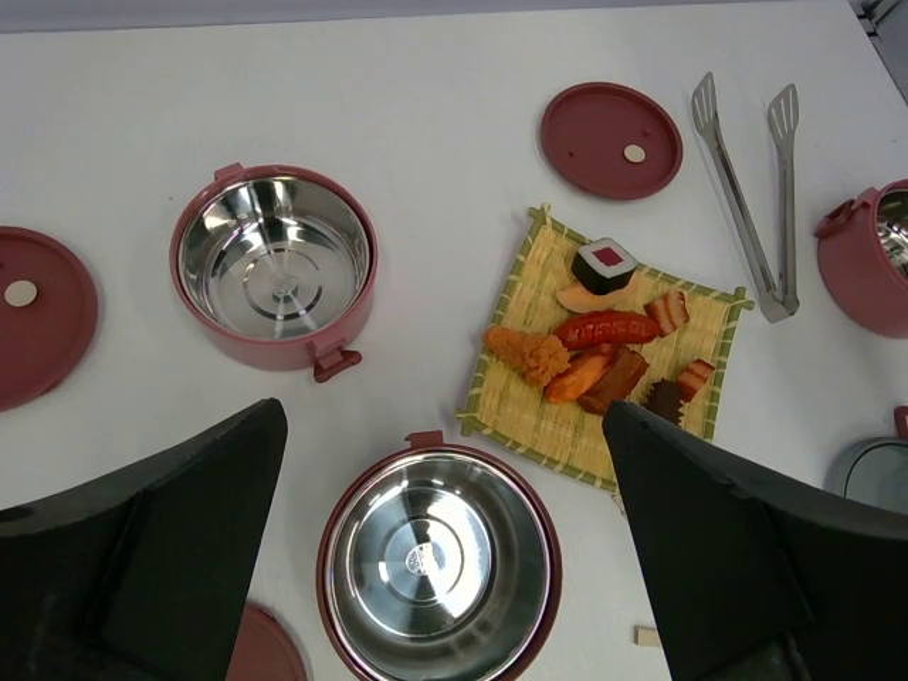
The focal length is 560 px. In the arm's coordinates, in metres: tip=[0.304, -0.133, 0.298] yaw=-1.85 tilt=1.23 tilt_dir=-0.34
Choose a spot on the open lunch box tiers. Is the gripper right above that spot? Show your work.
Open lunch box tiers: at (274, 266)
Spot straight below the gripper: (384, 503)
Offset right in the image: about -0.100 m
Offset up in the image: about 0.185 m
Image right, in the arm's axes = (cos(yaw), sin(yaw)) = (cos(-1.85), sin(-1.85)) = (-0.276, -0.961)
Image up, in the arm's axes = (-sin(yaw), cos(yaw)) = (0.961, -0.276)
Move = offset right * image right + offset up * image up = -0.100 * (-0.276, -0.961) + 0.185 * (0.961, -0.276) = (0.205, 0.045) m
New position = tip + move = (0.304, -0.133) + (0.205, 0.045) = (0.509, -0.088) m
Distance to move = sqrt(0.205^2 + 0.045^2) = 0.210 m
Lined up (within 0.02 m)? 0.210 >= 0.02, so no
